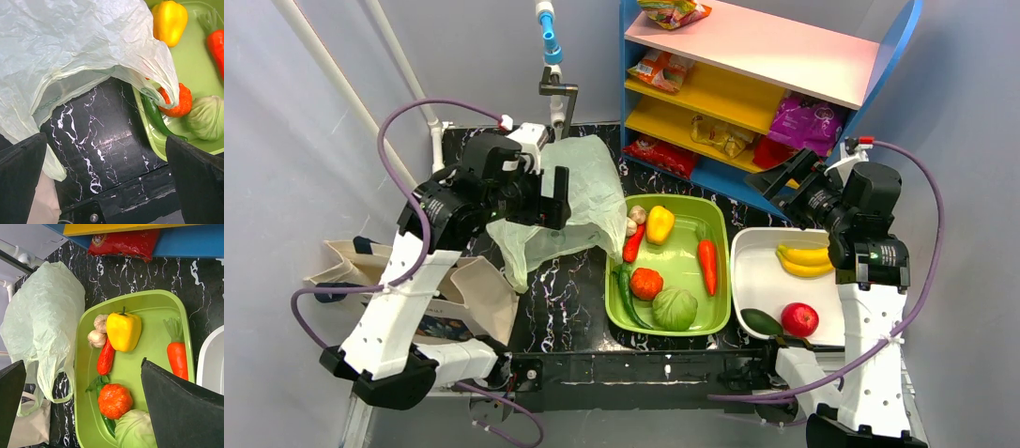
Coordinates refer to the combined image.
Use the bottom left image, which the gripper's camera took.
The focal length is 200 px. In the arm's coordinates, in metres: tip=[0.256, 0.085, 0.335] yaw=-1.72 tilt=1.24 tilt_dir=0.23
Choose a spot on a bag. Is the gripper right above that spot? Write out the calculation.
Bag: pixel (45, 312)
Where the gripper would land: (197, 370)
Gap right in the image ≈ -0.283 m
Gap up in the image ≈ 0.143 m
Image right, in the arm's axes = (cos(yaw), sin(yaw)) = (cos(-1.72), sin(-1.72)) = (-0.149, -0.989)
Image up, in the arm's axes = (-sin(yaw), cos(yaw)) = (0.989, -0.149)
Move = gap right × image right + gap up × image up = -0.283 × (-0.149, -0.989) + 0.143 × (0.989, -0.149) = (0.184, 0.259) m
Target = tip + move = (0.256, 0.085) + (0.184, 0.259) = (0.440, 0.344) m
Distance to move = √(0.184² + 0.259²) = 0.318 m
Lined up (within 0.02 m)? 0.318 ≥ 0.02, so no
